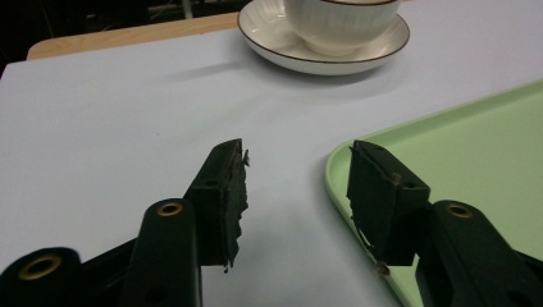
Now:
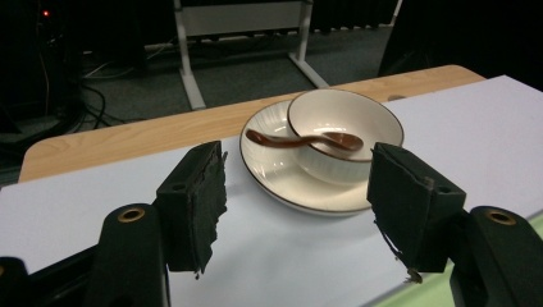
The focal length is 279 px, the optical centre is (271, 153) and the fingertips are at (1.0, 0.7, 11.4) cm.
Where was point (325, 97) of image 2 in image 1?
out of view
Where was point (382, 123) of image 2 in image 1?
out of view
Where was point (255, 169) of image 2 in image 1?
[257, 38]
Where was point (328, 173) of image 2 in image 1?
[324, 27]
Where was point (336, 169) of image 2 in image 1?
[332, 18]
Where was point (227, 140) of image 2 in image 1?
[226, 31]
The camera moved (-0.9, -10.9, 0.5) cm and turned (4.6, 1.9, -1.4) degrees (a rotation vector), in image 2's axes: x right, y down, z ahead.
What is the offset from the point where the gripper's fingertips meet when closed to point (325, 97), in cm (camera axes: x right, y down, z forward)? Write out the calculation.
Match in image 1: out of view, so can't triangulate
Depth ≈ 31.0 cm
Right of the camera = (x - centre x) · depth / focal length = (325 - 271) · 31.0 / 279 = 6.0 cm
Down from the camera = (y - centre y) · depth / focal length = (97 - 153) · 31.0 / 279 = -6.2 cm
From the fingertips = (right, down, depth) - fingertips = (6.0, -6.2, 31.0) - (1.0, 0.7, 11.4) = (5.0, -6.9, 19.6) cm
If I closed now, would that point be between the fingertips? no
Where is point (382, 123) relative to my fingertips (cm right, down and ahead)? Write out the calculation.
Match in image 1: out of view, so can't triangulate
Depth ≈ 29.0 cm
Right of the camera = (x - centre x) · depth / focal length = (382 - 271) · 29.0 / 279 = 11.5 cm
Down from the camera = (y - centre y) · depth / focal length = (123 - 153) · 29.0 / 279 = -3.1 cm
From the fingertips = (right, down, depth) - fingertips = (11.5, -3.1, 29.0) - (1.0, 0.7, 11.4) = (10.5, -3.8, 17.6) cm
If I closed now, would that point be between the fingertips? no
